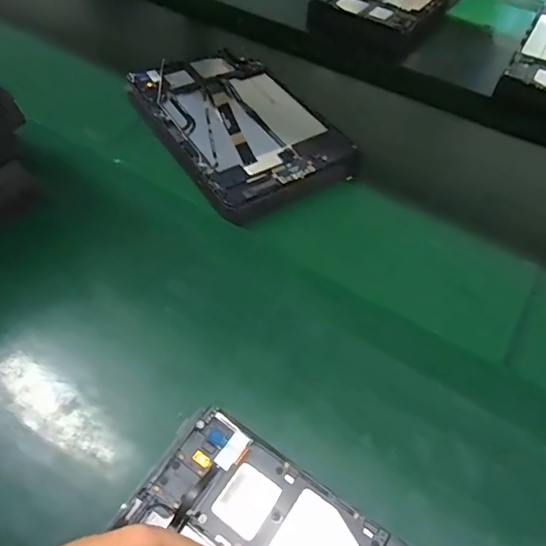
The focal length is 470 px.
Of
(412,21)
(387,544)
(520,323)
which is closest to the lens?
(387,544)

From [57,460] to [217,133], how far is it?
1.073 ft

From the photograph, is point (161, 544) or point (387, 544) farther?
point (387, 544)

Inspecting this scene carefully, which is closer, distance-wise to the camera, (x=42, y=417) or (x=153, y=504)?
(x=153, y=504)

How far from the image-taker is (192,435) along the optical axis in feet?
0.960

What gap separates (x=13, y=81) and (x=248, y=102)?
0.767 feet

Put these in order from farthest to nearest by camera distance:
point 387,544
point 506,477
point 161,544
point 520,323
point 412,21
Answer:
1. point 412,21
2. point 520,323
3. point 506,477
4. point 387,544
5. point 161,544

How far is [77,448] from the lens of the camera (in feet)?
1.019

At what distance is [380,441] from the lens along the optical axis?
328 millimetres

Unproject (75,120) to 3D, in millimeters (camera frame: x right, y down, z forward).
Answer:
(-187, -144, 441)

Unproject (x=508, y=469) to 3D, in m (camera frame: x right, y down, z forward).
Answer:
(0.155, 0.129, 0.316)

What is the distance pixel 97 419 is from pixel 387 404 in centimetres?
20.4

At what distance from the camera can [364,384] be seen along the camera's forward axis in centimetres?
35.7

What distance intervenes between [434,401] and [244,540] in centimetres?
16.5

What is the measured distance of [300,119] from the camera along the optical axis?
0.491 m

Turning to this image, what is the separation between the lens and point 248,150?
1.518 ft

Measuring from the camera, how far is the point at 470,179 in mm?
851

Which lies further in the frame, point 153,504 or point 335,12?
point 335,12

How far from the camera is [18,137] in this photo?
390mm

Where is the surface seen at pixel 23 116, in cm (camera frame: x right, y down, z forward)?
(-20.6, -12.9, 38.5)

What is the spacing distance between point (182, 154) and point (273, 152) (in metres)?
0.089

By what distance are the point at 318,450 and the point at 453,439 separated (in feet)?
0.304

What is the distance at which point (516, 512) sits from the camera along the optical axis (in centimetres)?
30.0
